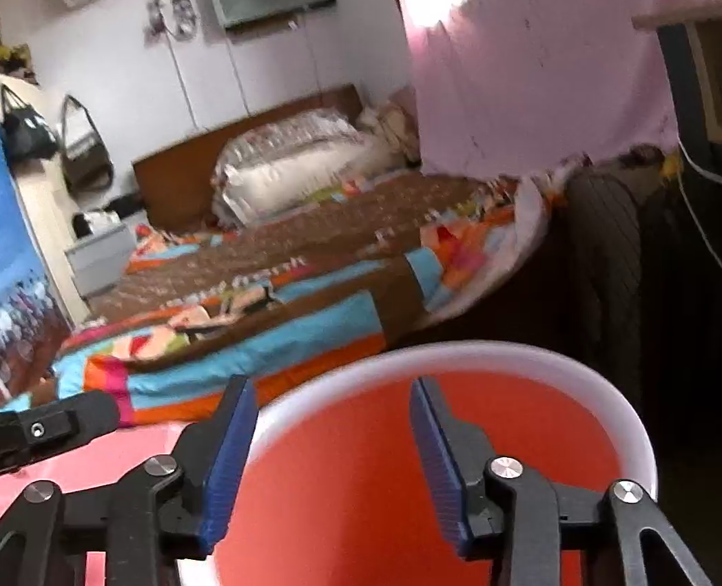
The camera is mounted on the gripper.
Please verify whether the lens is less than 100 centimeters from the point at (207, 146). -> nope
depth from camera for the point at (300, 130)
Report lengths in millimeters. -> 1981 millimeters, roughly.
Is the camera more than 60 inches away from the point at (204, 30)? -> yep
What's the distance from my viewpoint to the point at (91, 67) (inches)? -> Approximately 78.1 inches.
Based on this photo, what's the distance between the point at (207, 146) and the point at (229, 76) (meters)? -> It's about 0.484 meters.
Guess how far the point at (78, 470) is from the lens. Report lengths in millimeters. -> It's about 252 millimeters away.
